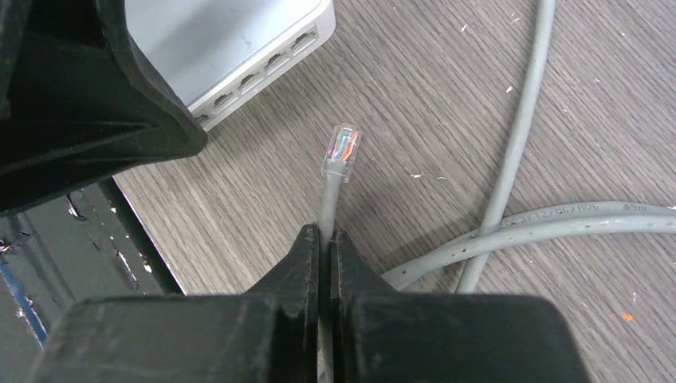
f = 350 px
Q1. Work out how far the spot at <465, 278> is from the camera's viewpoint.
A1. 0.142 m from the camera.

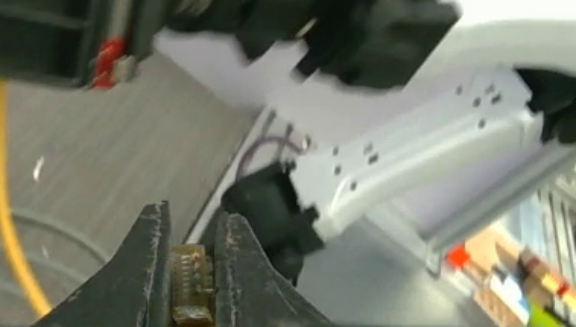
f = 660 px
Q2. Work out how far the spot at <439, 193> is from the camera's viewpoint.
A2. 0.896 m from the camera.

